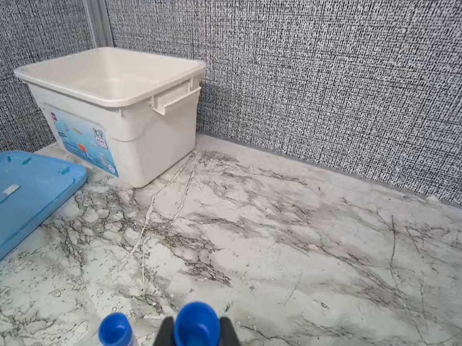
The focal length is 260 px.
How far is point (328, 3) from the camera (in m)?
0.43
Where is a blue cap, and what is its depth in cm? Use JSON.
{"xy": [196, 338], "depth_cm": 8.6}
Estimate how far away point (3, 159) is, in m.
0.57
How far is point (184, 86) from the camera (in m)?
0.45
